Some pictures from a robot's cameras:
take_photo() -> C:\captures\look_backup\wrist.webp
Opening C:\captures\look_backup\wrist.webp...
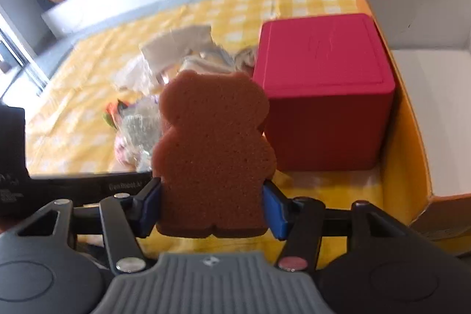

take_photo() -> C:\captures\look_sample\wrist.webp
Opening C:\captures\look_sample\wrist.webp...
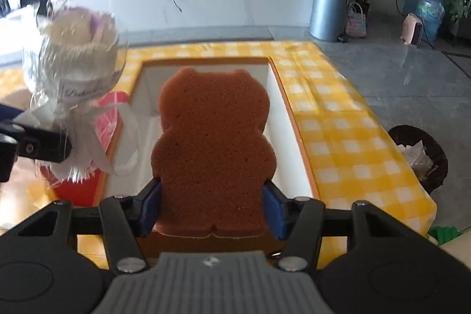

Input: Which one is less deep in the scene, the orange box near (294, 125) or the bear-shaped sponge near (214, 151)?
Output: The bear-shaped sponge.
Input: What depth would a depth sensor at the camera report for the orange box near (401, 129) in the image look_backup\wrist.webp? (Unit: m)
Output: Roughly 0.176 metres.
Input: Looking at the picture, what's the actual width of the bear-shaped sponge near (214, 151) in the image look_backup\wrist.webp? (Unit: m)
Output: Roughly 0.058 metres.
